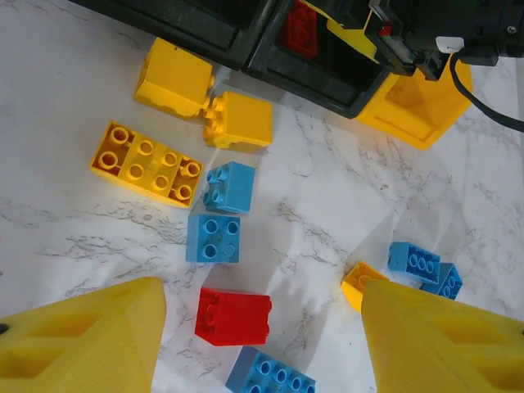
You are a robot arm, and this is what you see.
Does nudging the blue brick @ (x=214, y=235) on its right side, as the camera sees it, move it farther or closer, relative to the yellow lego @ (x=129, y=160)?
closer

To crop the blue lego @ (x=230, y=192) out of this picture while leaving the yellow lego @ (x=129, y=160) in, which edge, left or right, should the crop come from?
right

